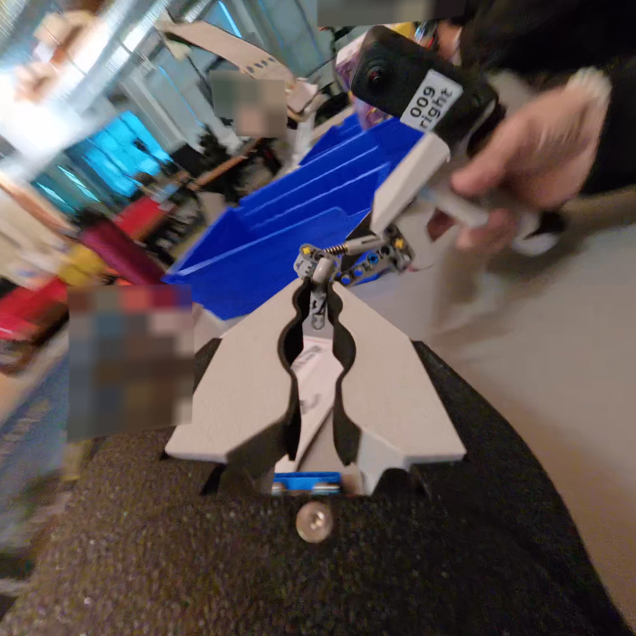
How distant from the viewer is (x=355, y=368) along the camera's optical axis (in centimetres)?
8.6

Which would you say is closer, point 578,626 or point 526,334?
point 578,626

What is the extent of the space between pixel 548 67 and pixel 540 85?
9.0 cm

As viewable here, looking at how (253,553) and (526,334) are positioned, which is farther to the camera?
(526,334)

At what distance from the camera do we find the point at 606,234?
0.233 metres

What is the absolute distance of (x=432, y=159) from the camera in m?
0.157

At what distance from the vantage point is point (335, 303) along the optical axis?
11.9cm

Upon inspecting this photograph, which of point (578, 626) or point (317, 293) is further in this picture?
point (317, 293)

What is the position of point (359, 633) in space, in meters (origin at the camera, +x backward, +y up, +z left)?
(-0.040, -0.041, -0.005)

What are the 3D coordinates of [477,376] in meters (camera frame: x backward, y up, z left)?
(-0.212, -0.040, -0.112)

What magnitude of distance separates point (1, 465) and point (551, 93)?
449 millimetres

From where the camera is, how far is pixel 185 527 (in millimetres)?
50

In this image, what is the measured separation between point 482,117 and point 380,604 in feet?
0.732

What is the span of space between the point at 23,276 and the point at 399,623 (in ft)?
8.431

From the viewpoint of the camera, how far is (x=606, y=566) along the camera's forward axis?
0.424 feet

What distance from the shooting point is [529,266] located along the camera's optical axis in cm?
25.2

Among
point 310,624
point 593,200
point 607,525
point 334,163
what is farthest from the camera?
point 334,163

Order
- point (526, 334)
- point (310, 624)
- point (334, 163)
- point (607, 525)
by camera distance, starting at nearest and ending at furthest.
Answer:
point (310, 624) < point (607, 525) < point (526, 334) < point (334, 163)

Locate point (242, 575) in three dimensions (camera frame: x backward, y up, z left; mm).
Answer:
(-45, -38, 11)

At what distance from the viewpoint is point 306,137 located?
1.090 meters

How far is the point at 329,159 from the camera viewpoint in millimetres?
447

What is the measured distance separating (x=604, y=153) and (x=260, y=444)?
27.6 centimetres

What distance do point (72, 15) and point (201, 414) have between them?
6747 millimetres
